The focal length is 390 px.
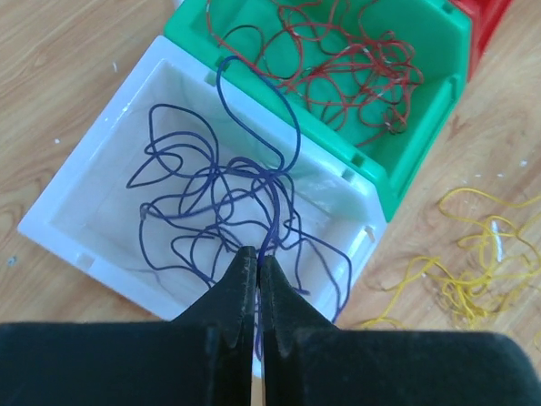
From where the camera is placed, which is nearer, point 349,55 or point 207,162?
point 207,162

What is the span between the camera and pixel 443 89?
0.895 feet

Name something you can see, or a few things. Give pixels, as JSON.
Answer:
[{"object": "purple cables", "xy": [232, 189]}, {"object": "red-brown cables", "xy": [332, 71]}]

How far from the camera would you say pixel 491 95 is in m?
0.335

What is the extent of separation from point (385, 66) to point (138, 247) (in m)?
0.212

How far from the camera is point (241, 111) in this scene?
0.205m

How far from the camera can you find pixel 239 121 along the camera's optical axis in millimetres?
213

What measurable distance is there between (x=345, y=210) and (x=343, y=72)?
11.2cm

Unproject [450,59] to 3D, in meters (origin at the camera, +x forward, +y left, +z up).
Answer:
(0.258, -0.116, 0.093)

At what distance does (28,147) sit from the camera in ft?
0.832

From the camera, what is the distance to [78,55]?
265 mm

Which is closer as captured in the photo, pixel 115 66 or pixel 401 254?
pixel 115 66

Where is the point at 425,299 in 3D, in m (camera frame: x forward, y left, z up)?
(0.308, -0.121, -0.076)

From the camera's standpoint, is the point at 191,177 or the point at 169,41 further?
the point at 191,177

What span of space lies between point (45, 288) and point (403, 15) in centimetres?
28.6

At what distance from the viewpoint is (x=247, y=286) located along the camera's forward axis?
10.5 cm

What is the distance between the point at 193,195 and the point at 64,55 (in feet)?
0.427

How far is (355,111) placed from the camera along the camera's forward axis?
301 mm
